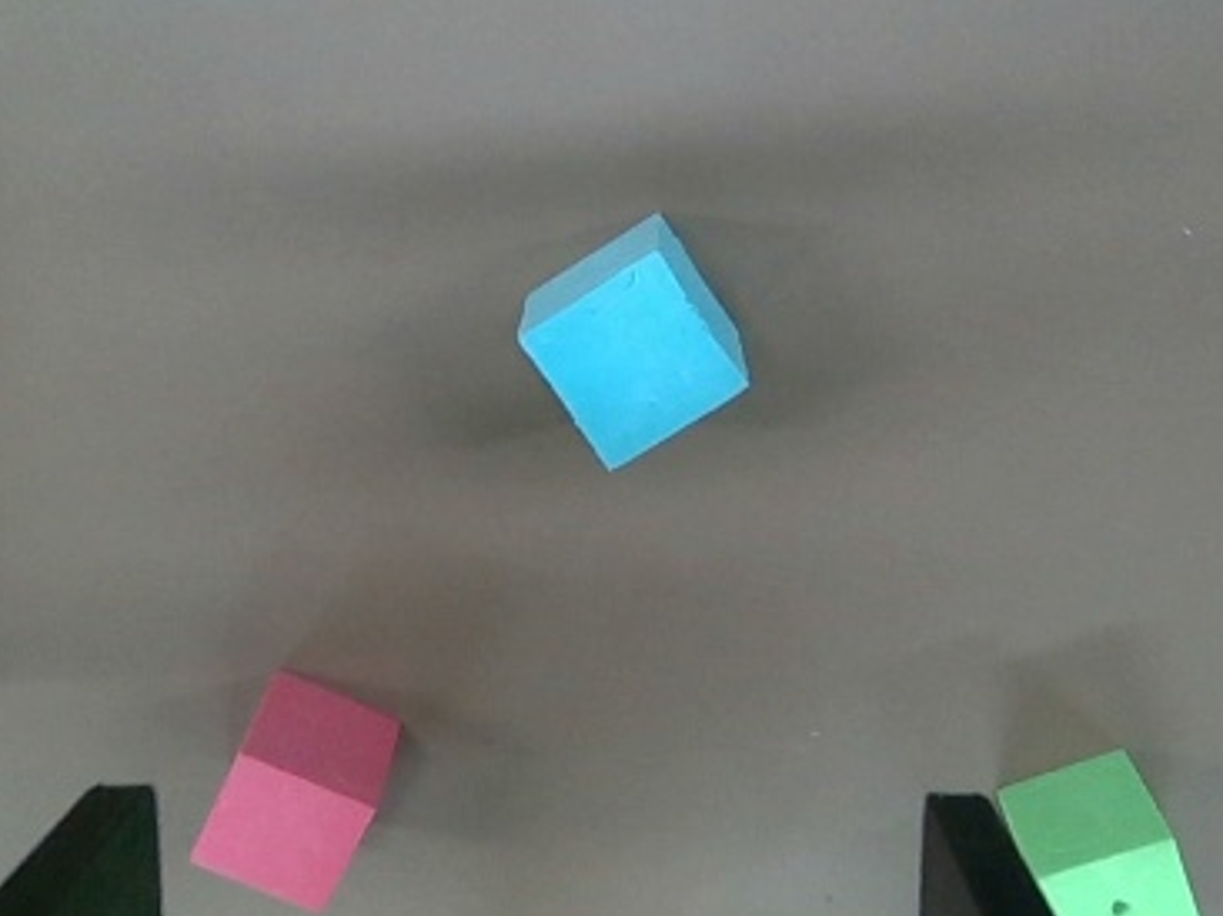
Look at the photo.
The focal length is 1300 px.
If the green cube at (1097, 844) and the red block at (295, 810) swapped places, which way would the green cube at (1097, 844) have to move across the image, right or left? Left.
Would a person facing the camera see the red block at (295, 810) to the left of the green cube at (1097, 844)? No.
